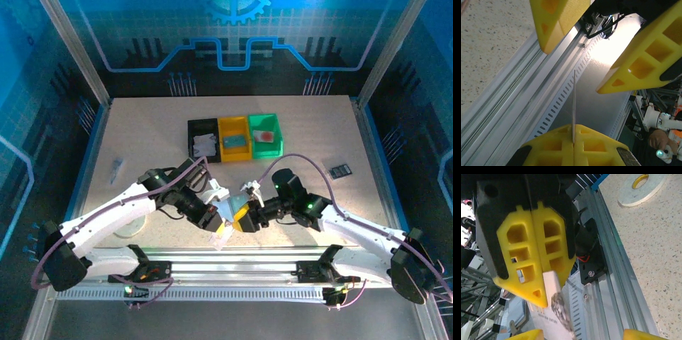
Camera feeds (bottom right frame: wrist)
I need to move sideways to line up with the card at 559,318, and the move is 1.4 cm to the left.
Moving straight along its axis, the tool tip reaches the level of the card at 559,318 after 1.7 cm.
